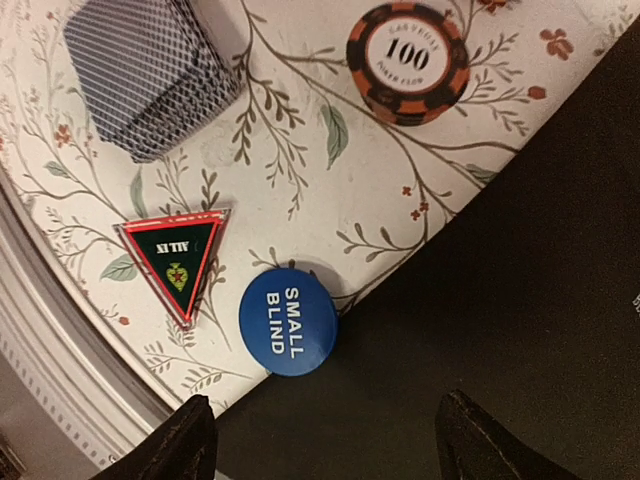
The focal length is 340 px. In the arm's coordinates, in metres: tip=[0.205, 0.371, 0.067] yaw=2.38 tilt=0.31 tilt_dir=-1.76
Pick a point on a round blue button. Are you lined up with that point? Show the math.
Round blue button: pixel (287, 310)
Spot straight below the gripper: (345, 338)
Error right in the image ≈ -0.024 m
Error up in the image ≈ 0.013 m
Image right, in the arm's axes = (cos(yaw), sin(yaw)) = (cos(2.38), sin(2.38)) = (-0.724, 0.690)
Image up, in the arm's axes = (-sin(yaw), cos(yaw)) = (-0.690, -0.724)
Move = error right × image right + error up × image up = -0.024 × (-0.724, 0.690) + 0.013 × (-0.690, -0.724) = (0.008, -0.026) m
Goal = tip + move = (0.205, 0.371) + (0.008, -0.026) = (0.213, 0.345) m
Length of the move = √(0.008² + (-0.026)²) = 0.027 m
Lined up (within 0.02 m)? 0.027 ≥ 0.02, so no
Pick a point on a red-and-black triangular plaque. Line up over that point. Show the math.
Red-and-black triangular plaque: pixel (170, 247)
Spot straight below the gripper: (345, 338)
Error right in the image ≈ -0.085 m
Error up in the image ≈ 0.038 m
Image right, in the arm's axes = (cos(yaw), sin(yaw)) = (cos(2.38), sin(2.38)) = (-0.724, 0.690)
Image up, in the arm's axes = (-sin(yaw), cos(yaw)) = (-0.690, -0.724)
Move = error right × image right + error up × image up = -0.085 × (-0.724, 0.690) + 0.038 × (-0.690, -0.724) = (0.035, -0.086) m
Goal = tip + move = (0.205, 0.371) + (0.035, -0.086) = (0.240, 0.285) m
Length of the move = √(0.035² + (-0.086)²) = 0.093 m
Lined up already (within 0.02 m)? 0.093 ≥ 0.02, so no
